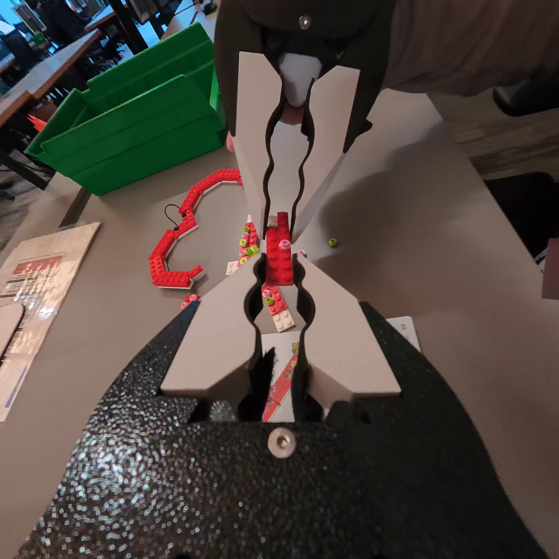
1. Does pixel [52, 530] or the green plastic bin at [136, 121] sit farther from the camera?
The green plastic bin at [136, 121]
2. How far back from the lens is pixel [486, 274]? In centimeters, please. A rough figure will do.
17 centimeters
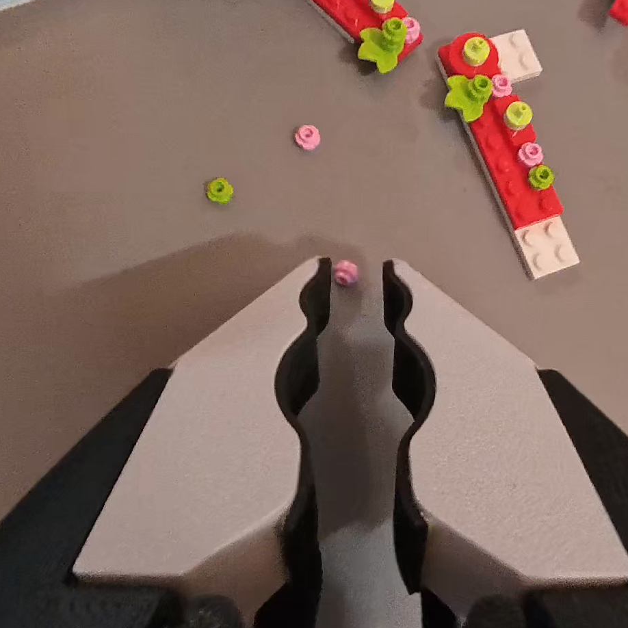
3. Does pixel [483, 245] or pixel [279, 321] sit farther from the camera?
Pixel [483, 245]
4. How far back from the lens is pixel [548, 454]? In centimeters, please. A rough figure will do.
8 centimeters
